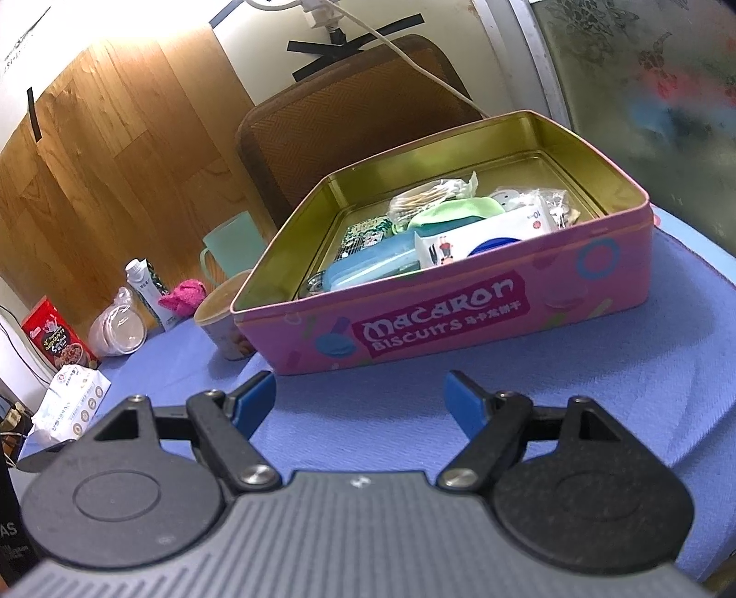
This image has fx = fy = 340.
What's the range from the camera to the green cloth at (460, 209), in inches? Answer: Roughly 10.3 inches.
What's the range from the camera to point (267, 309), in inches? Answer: Roughly 8.3 inches.
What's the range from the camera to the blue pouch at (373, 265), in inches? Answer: Roughly 10.1 inches.
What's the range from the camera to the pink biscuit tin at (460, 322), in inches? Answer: Roughly 7.3 inches.
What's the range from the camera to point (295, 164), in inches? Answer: Roughly 19.2 inches.
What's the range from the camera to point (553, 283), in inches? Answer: Roughly 6.1 inches.
